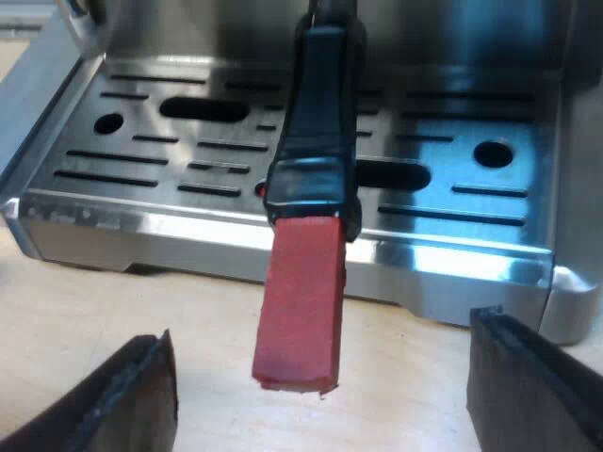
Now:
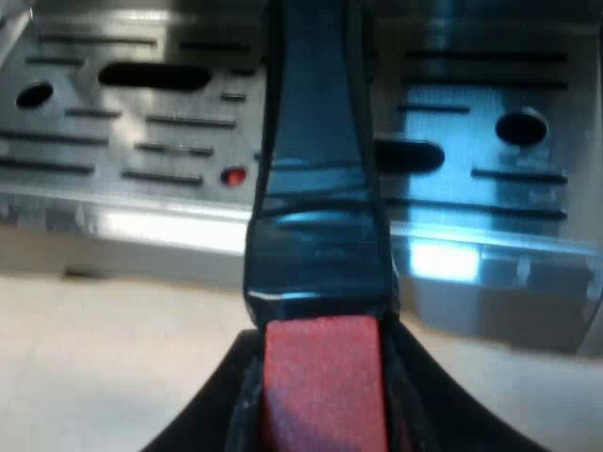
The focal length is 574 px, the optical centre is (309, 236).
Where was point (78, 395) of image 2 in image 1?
hidden
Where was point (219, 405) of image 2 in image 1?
on the gripper
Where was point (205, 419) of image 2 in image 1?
on the gripper
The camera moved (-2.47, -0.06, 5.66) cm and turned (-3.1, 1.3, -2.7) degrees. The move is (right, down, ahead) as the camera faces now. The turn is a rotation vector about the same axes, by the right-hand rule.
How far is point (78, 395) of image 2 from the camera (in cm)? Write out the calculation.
Same point in image 1: hidden, so can't triangulate
Estimated depth: about 25.5 cm
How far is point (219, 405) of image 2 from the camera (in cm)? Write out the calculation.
Same point in image 1: it moves with the camera, so can't triangulate
Estimated depth: about 8.1 cm
